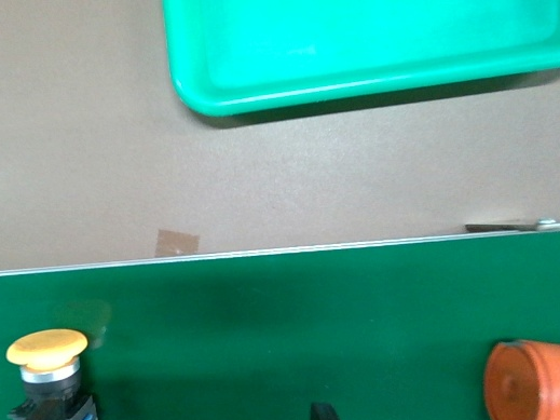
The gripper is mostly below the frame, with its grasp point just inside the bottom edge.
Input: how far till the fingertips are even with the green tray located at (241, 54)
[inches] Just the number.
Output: 5
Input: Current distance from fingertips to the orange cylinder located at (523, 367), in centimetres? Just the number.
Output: 15
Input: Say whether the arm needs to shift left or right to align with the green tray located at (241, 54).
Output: right
